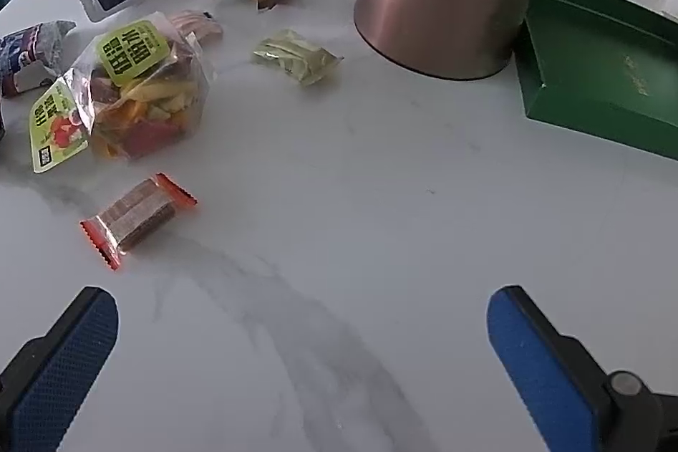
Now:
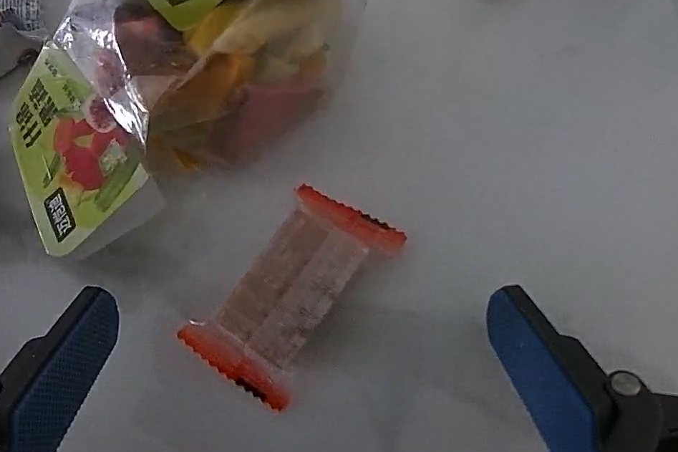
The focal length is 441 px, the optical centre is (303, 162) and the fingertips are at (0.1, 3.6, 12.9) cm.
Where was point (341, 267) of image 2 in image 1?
[156, 203]
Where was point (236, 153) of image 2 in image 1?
[133, 151]
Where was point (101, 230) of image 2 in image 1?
[61, 166]
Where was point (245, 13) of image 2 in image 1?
[143, 83]
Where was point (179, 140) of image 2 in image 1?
[108, 138]
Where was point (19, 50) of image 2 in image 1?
[42, 78]
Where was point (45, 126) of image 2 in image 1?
[49, 117]
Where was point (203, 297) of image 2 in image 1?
[96, 208]
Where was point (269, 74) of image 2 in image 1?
[153, 114]
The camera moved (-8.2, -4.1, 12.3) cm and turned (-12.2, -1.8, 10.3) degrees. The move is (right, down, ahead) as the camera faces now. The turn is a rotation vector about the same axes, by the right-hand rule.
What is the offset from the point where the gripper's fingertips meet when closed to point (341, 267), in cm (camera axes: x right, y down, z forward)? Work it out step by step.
In image 1: (156, 203)
Lens distortion: too large to triangulate
Depth by eye ≈ 11.3 cm
Right of the camera = (x − centre x) × depth / focal length = (341 − 303) × 11.3 / 441 = 1.0 cm
Down from the camera = (y − centre y) × depth / focal length = (267 − 162) × 11.3 / 441 = 2.7 cm
Offset = (right, down, depth) − fingertips = (1.0, 2.7, 11.3) − (0.1, 3.6, 12.9) = (0.9, -0.9, -1.6) cm
Would the fingertips close on that exact spot? maybe
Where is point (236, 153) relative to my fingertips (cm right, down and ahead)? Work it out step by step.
In image 1: (133, 151)
Lens distortion: too large to triangulate
Depth by eye ≈ 13.9 cm
Right of the camera = (x − centre x) × depth / focal length = (236 − 303) × 13.9 / 441 = -2.1 cm
Down from the camera = (y − centre y) × depth / focal length = (153 − 162) × 13.9 / 441 = -0.3 cm
Offset = (right, down, depth) − fingertips = (-2.1, -0.3, 13.9) − (0.1, 3.6, 12.9) = (-2.2, -3.9, 1.0) cm
Would the fingertips close on that exact spot? no
